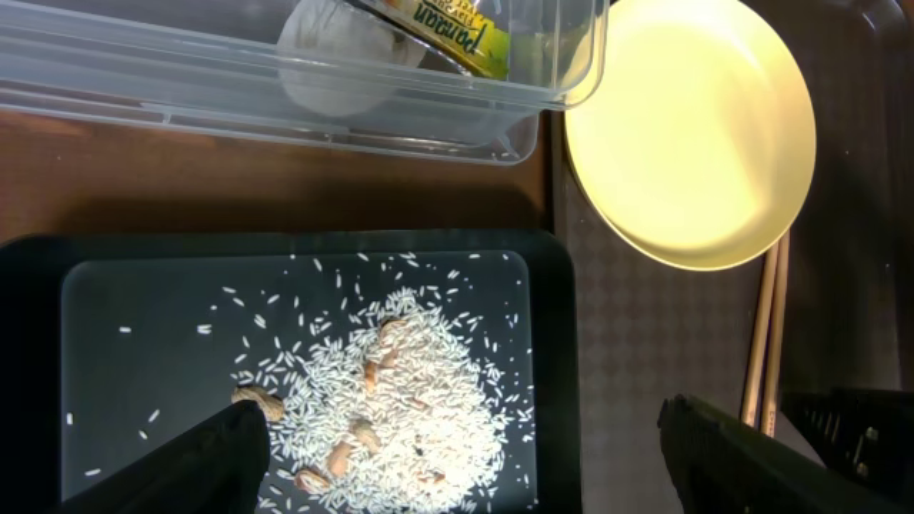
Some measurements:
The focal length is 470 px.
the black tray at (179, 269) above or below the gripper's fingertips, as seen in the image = above
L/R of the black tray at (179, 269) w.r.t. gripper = left
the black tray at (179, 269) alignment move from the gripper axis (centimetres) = 14.6 left / 3.8 down
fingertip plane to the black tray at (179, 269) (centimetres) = 14.2
